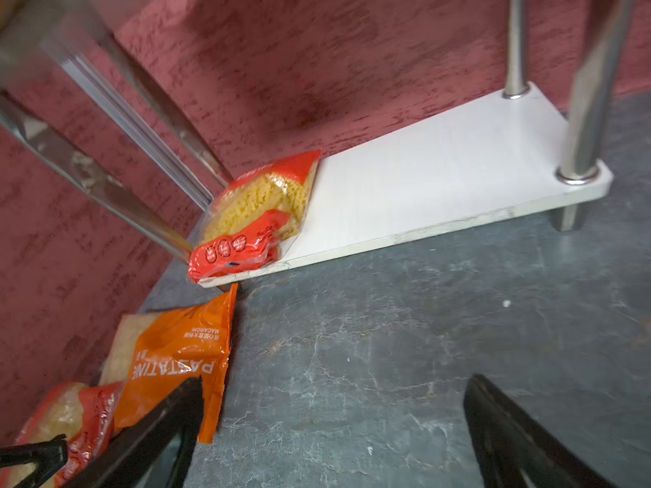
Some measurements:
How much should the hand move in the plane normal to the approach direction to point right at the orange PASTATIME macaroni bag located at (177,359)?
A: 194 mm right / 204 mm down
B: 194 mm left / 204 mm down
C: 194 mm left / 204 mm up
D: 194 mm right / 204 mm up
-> B
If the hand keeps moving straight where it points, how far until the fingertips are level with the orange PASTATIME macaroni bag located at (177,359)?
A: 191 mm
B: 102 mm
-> A
